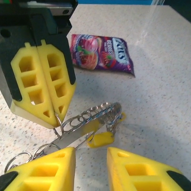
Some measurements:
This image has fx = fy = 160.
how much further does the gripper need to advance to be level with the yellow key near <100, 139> ~12.7 centimeters.
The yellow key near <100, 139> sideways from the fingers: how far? 1.7 centimeters to the right.
